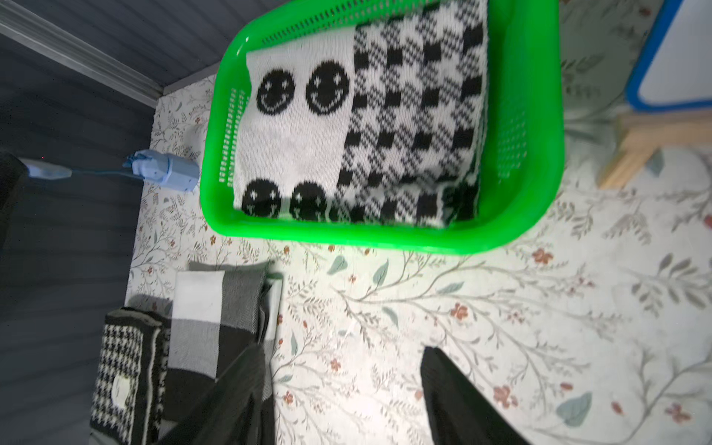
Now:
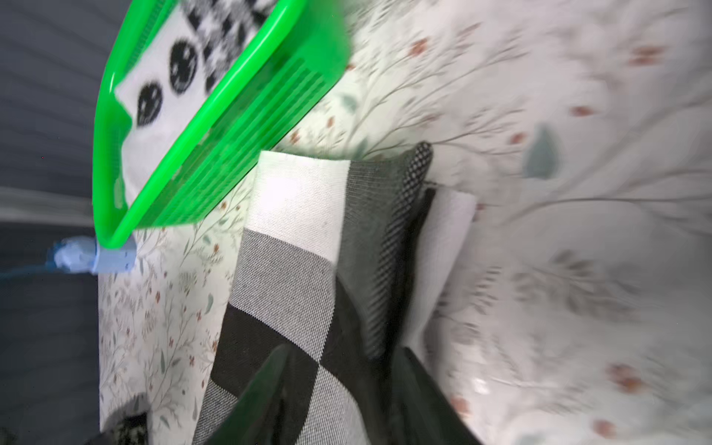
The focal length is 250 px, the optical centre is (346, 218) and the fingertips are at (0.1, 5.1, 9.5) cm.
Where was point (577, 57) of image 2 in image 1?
[642, 378]
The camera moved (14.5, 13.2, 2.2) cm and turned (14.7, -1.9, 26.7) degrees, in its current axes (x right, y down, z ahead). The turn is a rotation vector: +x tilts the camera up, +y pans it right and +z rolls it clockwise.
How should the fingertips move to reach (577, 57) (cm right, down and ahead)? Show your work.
Match in image 1: (642, 378)
Lens distortion: small, but non-square pixels can throw off triangulation
Depth ~ 14.9 cm
Right of the camera ~ 13.9 cm
Down from the camera ~ -9.0 cm
Offset = (right, down, depth) - fingertips = (13.9, -9.0, 14.9) - (0.1, 5.1, 9.5) = (13.8, -14.1, 5.4) cm
Is that point where the fingertips would close? no
